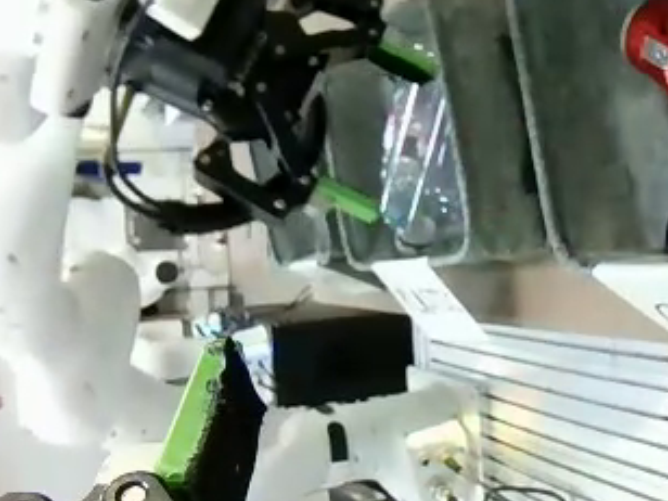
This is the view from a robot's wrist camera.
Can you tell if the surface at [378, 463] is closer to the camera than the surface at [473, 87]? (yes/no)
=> no
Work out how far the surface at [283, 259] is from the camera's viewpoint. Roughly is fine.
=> 1157 mm
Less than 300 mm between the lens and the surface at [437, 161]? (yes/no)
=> no
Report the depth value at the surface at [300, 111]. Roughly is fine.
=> 438 mm
